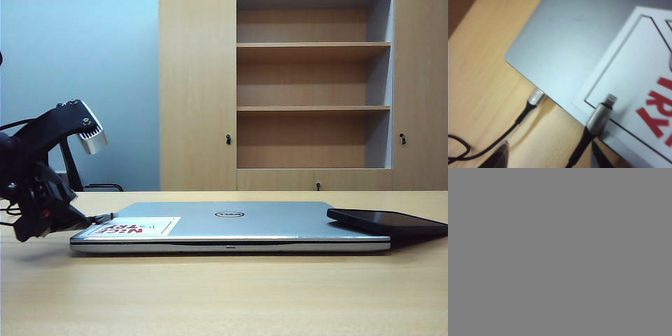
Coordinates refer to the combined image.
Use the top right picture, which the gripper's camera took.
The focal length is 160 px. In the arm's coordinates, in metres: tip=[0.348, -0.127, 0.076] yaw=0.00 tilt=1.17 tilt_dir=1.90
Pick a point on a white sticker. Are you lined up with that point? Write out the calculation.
White sticker: pixel (637, 80)
Where the gripper would land if it went straight down: (572, 154)
Gap right in the picture ≈ 0.054 m
Gap up in the picture ≈ 0.039 m
Picture right, in the arm's axes = (cos(yaw), sin(yaw)) = (cos(0.00), sin(0.00)) = (1.000, 0.000)
Picture up, in the arm's axes = (-sin(yaw), cos(yaw)) = (0.000, 1.000)
Move = gap right * picture right + gap up * picture up = 0.054 * (1.000, 0.000) + 0.039 * (0.000, 1.000) = (0.054, 0.039) m
Target = tip + move = (0.348, -0.127) + (0.054, 0.039) = (0.402, -0.088) m
Distance to move = sqrt(0.054^2 + 0.039^2) = 0.067 m
Lined up (within 0.02 m)? 0.067 >= 0.02, so no
